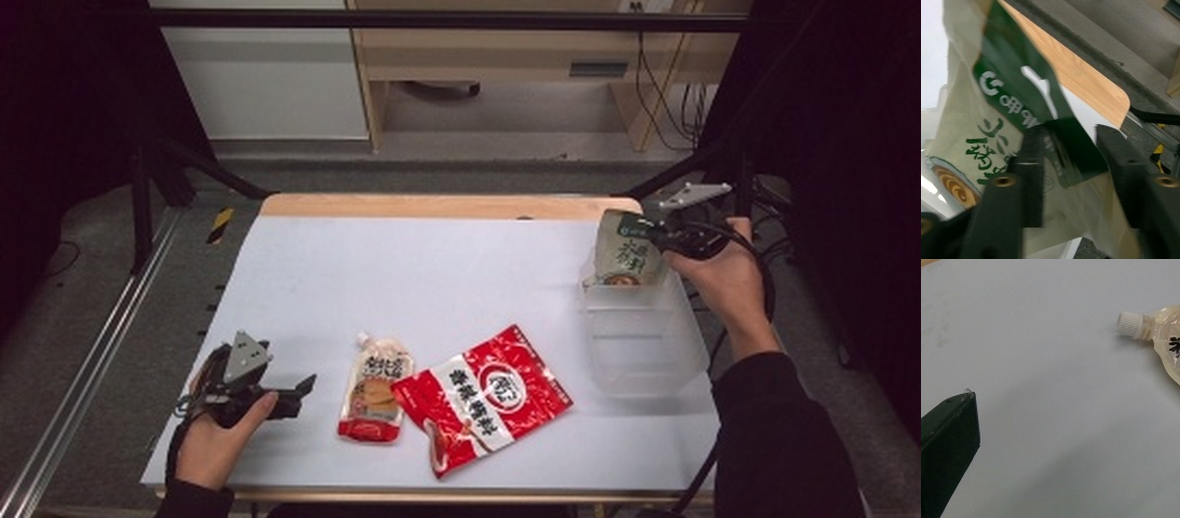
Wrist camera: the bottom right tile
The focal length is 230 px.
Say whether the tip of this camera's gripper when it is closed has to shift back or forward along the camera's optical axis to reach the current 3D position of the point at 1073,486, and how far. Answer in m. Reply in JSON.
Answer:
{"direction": "forward", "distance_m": 0.023}

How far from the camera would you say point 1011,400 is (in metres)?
0.178

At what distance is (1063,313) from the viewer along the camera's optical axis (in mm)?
227

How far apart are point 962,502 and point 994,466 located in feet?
0.088

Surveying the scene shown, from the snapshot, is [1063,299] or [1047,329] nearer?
[1047,329]

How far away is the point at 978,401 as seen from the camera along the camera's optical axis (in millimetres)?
181

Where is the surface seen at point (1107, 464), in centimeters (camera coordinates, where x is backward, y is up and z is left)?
(-13.9, -4.6, -3.4)

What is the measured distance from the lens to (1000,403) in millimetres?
177

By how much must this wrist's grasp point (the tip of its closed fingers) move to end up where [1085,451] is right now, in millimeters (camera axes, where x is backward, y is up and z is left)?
(-34, -33, -9)

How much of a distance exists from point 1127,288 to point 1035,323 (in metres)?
0.100

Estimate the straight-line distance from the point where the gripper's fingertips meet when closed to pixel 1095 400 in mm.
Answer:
58

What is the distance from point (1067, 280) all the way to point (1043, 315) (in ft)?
0.208

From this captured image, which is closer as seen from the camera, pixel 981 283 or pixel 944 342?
pixel 944 342

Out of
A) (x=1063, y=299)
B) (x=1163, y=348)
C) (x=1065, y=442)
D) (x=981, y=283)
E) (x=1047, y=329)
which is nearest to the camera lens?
(x=1065, y=442)

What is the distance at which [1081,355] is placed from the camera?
0.193 meters

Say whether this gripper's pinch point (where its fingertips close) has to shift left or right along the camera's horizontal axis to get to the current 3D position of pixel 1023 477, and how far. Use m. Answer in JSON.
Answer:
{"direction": "left", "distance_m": 0.030}

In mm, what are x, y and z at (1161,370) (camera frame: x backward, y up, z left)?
(-172, 13, -83)

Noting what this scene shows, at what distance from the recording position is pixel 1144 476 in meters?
0.132

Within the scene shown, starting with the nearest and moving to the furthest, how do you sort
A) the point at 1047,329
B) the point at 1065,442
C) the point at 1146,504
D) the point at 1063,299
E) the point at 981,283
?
the point at 1146,504 → the point at 1065,442 → the point at 1047,329 → the point at 1063,299 → the point at 981,283

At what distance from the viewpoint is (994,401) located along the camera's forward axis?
17.9 centimetres

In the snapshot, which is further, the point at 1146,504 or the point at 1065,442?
the point at 1065,442

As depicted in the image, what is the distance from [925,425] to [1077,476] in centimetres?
9.6

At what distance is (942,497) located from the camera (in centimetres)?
7.0

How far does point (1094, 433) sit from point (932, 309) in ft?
0.762

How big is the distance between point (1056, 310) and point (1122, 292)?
0.068 metres

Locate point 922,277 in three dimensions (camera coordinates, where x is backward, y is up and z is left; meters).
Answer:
(-0.314, 0.148, 0.171)

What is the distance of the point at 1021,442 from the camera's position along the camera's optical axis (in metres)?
0.157
